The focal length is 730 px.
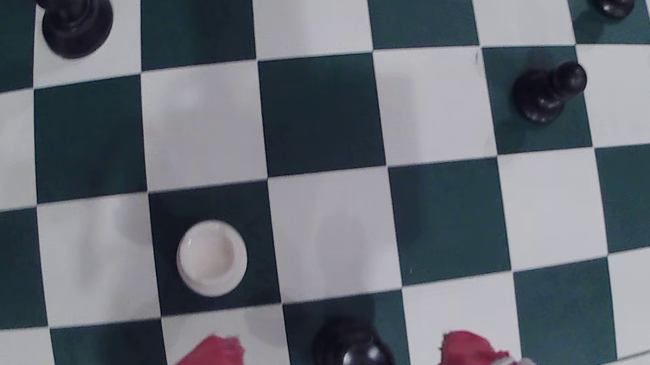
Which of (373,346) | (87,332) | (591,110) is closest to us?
(373,346)

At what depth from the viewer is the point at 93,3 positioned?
206 mm

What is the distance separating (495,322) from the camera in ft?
0.73

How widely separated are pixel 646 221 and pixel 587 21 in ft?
0.25

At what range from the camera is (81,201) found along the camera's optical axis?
0.693ft

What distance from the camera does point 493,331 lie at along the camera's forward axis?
0.733 feet

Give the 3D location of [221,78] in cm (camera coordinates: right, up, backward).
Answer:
(-3.2, 3.3, -22.2)

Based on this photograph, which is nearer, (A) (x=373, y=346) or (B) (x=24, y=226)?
(A) (x=373, y=346)

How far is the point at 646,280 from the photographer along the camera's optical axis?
0.23m

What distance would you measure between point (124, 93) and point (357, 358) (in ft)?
0.36

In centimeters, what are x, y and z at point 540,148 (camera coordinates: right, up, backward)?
(7.2, 1.2, -23.3)

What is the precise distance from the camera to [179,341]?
210mm

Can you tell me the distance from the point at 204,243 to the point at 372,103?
0.07 metres

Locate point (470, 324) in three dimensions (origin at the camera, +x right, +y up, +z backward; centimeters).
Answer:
(4.6, -4.5, -22.2)

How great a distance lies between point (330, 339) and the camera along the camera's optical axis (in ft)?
0.61

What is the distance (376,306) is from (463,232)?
1.44 inches

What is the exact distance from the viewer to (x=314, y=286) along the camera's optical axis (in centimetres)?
21.8

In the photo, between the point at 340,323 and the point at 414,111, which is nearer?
the point at 340,323

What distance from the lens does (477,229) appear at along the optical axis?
0.23 meters

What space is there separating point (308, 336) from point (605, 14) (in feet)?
0.51

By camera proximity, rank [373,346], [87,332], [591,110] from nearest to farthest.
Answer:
1. [373,346]
2. [87,332]
3. [591,110]

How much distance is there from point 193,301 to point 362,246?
5.4 cm

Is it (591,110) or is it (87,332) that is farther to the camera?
(591,110)
